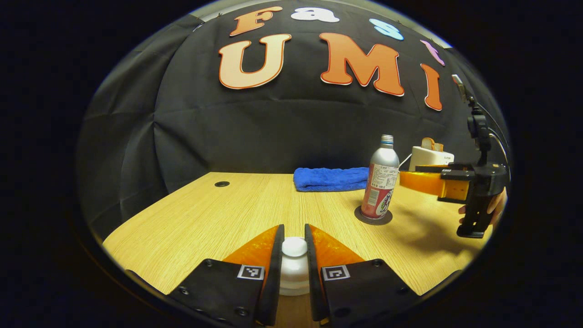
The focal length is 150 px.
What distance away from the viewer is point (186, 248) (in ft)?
0.523

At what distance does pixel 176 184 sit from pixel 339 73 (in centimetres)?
90.3

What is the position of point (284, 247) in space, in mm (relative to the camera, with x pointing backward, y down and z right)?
(-101, 74, -6)

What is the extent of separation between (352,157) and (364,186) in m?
0.149

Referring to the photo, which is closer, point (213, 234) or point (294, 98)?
point (213, 234)

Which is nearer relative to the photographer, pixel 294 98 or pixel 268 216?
pixel 268 216

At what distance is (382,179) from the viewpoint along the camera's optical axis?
0.771 feet

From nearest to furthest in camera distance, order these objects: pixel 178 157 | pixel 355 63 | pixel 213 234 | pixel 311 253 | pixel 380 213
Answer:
pixel 311 253 < pixel 213 234 < pixel 380 213 < pixel 355 63 < pixel 178 157

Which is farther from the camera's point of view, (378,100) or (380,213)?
(378,100)

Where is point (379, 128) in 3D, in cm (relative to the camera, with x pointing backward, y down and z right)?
(-47.6, -16.9, 34.0)

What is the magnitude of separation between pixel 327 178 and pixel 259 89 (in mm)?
447

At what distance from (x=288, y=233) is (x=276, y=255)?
0.580 feet

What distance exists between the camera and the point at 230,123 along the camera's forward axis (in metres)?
0.525

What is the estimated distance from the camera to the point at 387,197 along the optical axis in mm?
244

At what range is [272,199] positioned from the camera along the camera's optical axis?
0.400 m

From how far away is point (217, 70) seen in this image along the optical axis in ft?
1.389

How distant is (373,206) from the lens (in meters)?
0.262

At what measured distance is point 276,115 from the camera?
503 mm

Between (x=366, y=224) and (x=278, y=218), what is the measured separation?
0.194m

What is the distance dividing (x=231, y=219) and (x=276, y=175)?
1.121ft

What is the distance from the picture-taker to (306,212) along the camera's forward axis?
0.326 m

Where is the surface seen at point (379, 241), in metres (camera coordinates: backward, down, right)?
(-0.197, 0.153, 0.157)

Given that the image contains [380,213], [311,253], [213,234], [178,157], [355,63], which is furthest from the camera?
[178,157]
